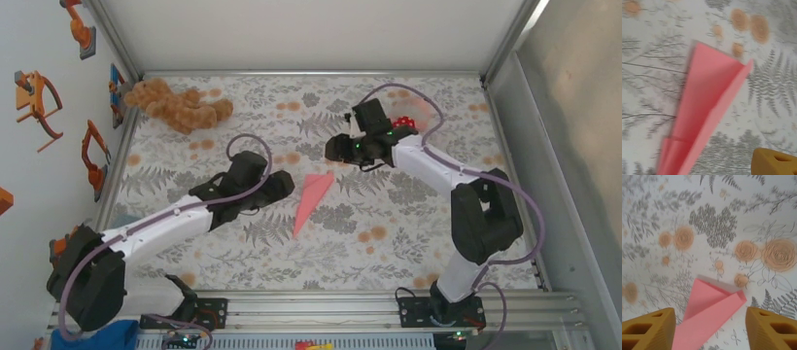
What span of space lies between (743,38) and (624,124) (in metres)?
0.18

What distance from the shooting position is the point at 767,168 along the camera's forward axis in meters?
0.08

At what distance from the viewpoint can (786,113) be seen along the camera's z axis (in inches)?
13.06

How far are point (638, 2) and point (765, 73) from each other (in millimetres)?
194

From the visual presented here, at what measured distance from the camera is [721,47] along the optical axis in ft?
0.82

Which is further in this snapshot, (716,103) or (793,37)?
(793,37)

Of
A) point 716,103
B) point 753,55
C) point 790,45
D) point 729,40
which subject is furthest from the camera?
point 790,45

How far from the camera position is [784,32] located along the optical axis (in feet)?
1.10

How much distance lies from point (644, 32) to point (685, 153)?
4.82 inches

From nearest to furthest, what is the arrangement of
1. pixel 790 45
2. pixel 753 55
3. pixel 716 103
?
1. pixel 716 103
2. pixel 753 55
3. pixel 790 45

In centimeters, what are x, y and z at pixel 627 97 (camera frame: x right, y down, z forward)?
(-7.2, 0.9, 17.7)

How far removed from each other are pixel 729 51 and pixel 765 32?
0.264ft

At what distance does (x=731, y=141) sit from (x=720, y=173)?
38 millimetres

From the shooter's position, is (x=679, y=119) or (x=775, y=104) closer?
(x=679, y=119)

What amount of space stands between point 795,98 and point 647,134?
249 millimetres

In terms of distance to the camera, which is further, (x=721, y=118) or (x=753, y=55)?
(x=753, y=55)

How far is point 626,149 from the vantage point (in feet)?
0.57

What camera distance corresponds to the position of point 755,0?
29.5 centimetres

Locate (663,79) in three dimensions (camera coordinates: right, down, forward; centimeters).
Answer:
(-4.5, -0.8, 20.0)

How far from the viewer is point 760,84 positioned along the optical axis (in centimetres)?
29.5

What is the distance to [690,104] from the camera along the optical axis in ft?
0.71

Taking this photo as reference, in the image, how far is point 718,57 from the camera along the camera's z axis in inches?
9.29

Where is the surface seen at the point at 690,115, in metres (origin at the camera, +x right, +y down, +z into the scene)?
(-0.020, 0.028, 0.215)
